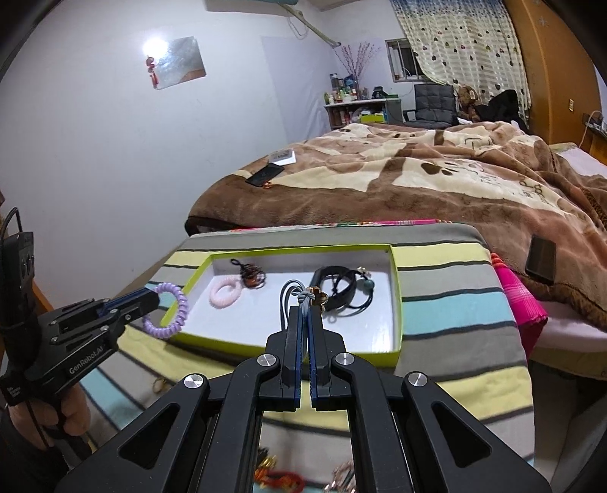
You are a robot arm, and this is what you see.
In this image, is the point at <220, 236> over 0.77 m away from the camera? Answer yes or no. No
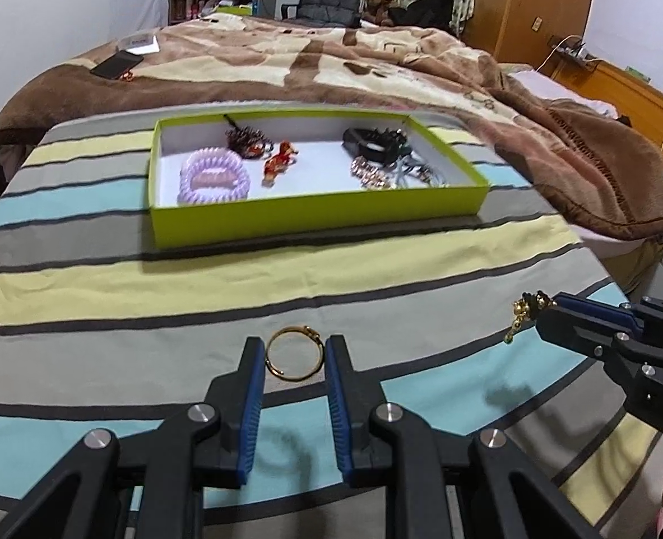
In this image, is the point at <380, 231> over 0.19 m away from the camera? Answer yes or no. Yes
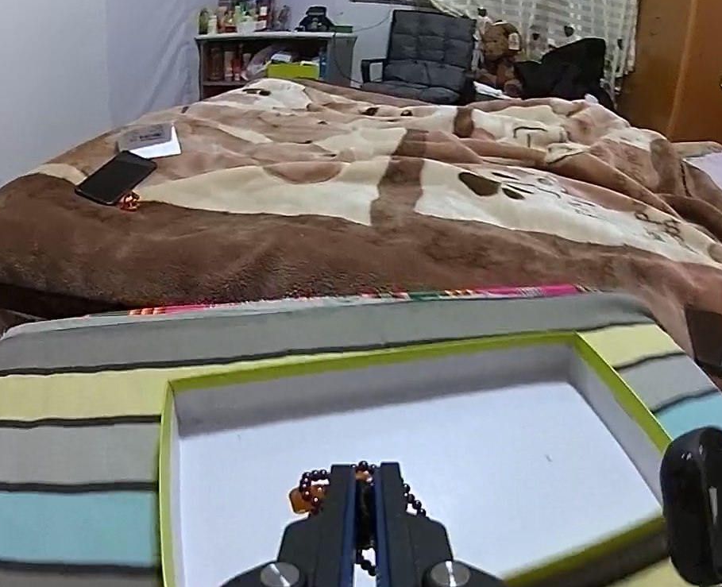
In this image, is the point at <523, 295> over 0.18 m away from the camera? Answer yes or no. Yes
